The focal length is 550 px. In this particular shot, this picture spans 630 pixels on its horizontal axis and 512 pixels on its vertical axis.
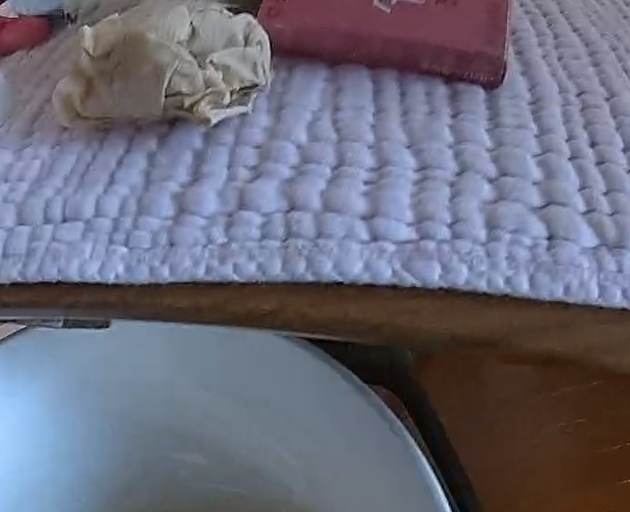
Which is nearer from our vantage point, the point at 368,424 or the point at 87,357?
the point at 368,424

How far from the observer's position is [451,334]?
0.13 metres

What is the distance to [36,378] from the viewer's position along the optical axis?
241 mm

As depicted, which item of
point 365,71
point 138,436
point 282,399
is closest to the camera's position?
point 365,71

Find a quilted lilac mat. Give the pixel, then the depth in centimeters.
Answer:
(453, 196), 14.8 centimeters

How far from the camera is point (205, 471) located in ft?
1.03

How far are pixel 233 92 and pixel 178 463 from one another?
0.23 metres

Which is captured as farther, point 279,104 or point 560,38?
point 560,38

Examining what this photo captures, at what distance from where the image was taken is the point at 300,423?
0.785 feet

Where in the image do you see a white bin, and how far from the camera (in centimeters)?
(115, 402), 26.9 centimeters

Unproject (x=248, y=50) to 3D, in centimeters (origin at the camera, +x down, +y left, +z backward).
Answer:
(-6.6, 1.9, -16.5)

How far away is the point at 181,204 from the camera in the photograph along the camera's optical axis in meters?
0.15

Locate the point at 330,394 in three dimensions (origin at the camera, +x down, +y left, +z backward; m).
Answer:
(0.055, -0.007, -0.216)

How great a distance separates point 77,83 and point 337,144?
8.7cm

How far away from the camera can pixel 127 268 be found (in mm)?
140

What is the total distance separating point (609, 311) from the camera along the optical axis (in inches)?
4.95

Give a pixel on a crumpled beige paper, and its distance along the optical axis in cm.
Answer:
(163, 65), 14.9 cm

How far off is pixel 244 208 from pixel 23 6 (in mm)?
200

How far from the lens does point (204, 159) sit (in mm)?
165

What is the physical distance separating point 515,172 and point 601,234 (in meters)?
0.03
